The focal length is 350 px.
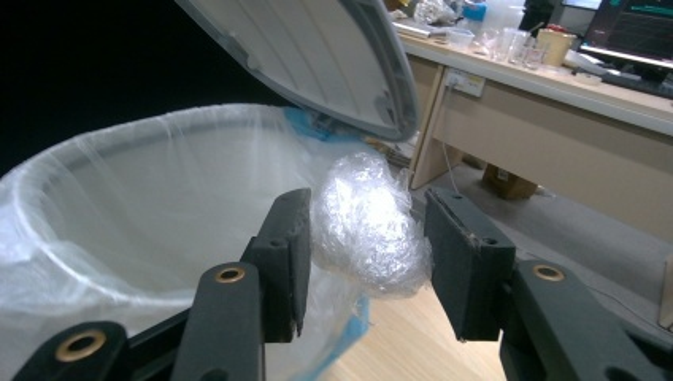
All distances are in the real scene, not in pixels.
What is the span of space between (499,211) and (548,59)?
0.728 meters

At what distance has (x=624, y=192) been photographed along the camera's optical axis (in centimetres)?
120.9

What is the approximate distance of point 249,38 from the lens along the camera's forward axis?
0.255 metres

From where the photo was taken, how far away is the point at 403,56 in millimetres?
147

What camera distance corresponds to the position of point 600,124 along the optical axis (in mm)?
1180

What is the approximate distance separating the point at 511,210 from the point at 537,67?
73.2 cm

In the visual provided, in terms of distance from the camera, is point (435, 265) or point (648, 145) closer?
point (435, 265)

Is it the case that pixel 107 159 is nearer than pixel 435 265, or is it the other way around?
pixel 435 265

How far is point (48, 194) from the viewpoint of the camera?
19.7 cm

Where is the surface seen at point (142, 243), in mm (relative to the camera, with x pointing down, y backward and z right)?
(45, -289, -163)

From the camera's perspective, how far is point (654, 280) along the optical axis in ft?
4.789

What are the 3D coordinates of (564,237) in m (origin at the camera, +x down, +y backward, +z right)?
(0.224, -1.628, 1.085)

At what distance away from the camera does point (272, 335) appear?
3.04 inches

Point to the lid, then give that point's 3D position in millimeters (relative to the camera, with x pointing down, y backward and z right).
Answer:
(318,48), at (-85, -207, -11)

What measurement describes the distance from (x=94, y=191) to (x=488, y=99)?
1.460 meters

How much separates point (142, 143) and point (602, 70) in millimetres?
1611

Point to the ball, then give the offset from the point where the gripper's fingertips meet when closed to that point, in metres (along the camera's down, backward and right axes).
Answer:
(369, 227), offset (0.004, 0.011, 0.001)

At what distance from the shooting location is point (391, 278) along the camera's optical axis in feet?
0.310

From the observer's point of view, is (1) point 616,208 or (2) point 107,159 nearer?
(2) point 107,159
